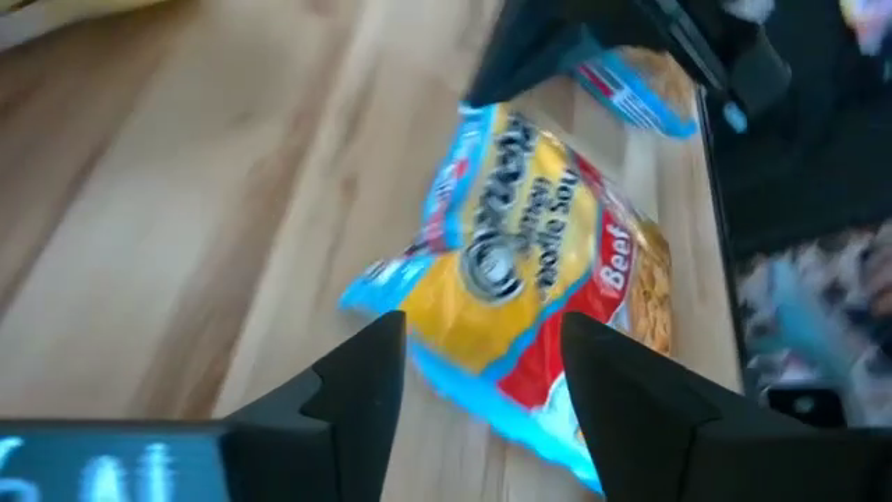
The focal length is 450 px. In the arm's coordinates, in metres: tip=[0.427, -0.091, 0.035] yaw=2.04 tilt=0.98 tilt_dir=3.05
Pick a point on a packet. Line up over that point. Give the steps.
Packet: pixel (537, 272)
Where the gripper would land: (452, 345)
Gap right in the image ≈ 0.026 m
Gap up in the image ≈ 0.024 m
Image right, in the arm's axes = (cos(yaw), sin(yaw)) = (cos(2.04), sin(2.04)) = (-0.452, 0.892)
Image up, in the arm's axes = (-sin(yaw), cos(yaw)) = (-0.892, -0.452)
Move = gap right · image right + gap up · image up = 0.026 · (-0.452, 0.892) + 0.024 · (-0.892, -0.452) = (-0.033, 0.012) m
Goal = tip + move = (0.427, -0.091) + (-0.033, 0.012) = (0.394, -0.079) m
Distance to move = √((-0.033)² + 0.012²) = 0.035 m
Lined up to begin with (within 0.02 m)? 0.035 ≥ 0.02, so no
